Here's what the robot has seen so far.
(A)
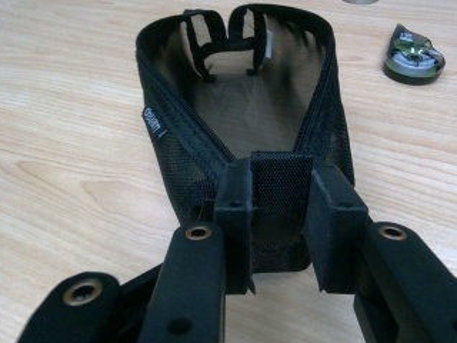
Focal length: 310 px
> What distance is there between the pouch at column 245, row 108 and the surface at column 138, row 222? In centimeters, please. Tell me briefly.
Just about 11.8 cm.
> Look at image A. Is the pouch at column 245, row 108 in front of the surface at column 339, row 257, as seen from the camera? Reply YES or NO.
NO
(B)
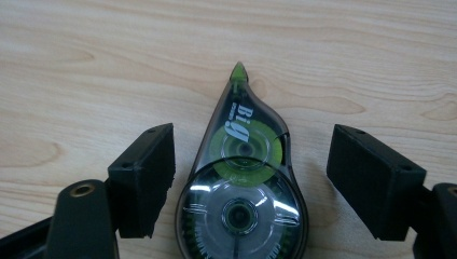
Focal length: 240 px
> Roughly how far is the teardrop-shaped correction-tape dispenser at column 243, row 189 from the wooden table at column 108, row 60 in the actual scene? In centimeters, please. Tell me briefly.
It comes to 11.9 cm.
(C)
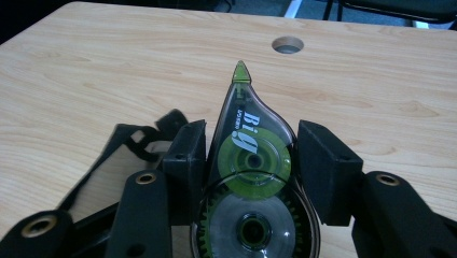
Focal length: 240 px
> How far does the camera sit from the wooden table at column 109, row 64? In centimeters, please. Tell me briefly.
I'd estimate 38.9 cm.
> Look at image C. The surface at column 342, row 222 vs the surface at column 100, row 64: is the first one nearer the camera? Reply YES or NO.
YES
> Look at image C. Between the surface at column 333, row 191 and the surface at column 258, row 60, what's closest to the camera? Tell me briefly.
The surface at column 333, row 191 is closer to the camera.
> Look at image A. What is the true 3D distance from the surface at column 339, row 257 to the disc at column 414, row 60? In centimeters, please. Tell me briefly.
Just about 25.6 cm.
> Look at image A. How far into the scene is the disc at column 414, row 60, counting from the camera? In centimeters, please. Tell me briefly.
Its depth is about 25.9 cm.
